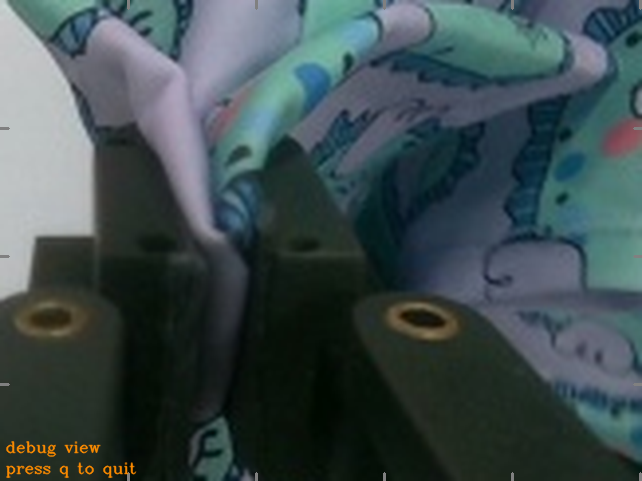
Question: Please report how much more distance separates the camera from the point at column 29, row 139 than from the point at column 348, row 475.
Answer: Approximately 19.0 cm.

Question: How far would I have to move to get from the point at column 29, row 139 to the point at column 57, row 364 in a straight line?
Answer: Approximately 22.2 cm.

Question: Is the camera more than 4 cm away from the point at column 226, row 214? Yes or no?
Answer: Yes.

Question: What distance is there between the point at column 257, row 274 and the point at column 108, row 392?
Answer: Approximately 2.7 cm.

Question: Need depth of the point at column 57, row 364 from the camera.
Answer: Approximately 6.9 cm.

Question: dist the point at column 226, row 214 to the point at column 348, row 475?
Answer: Approximately 3.2 cm.

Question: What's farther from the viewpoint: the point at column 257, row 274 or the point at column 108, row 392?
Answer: The point at column 257, row 274.

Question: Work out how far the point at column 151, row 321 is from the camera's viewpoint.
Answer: Approximately 8.5 cm.

